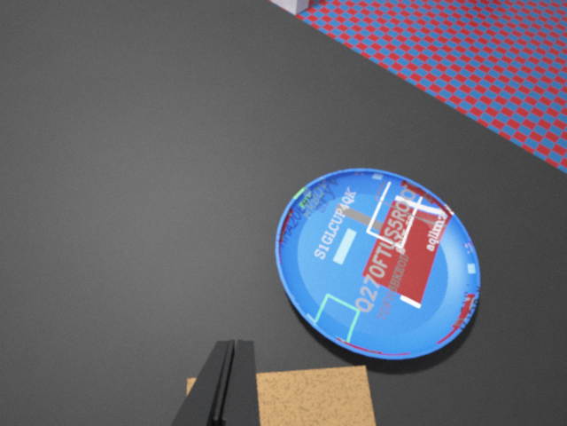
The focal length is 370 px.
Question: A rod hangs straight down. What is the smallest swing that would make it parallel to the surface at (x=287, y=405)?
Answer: 90 deg.

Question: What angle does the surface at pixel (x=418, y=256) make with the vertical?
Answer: 90 deg.

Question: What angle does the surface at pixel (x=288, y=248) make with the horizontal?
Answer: 32 deg.

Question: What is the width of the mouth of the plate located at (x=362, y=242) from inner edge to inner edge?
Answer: 0.16 m.

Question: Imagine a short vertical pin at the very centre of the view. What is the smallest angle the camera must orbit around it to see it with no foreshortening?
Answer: 59 deg.

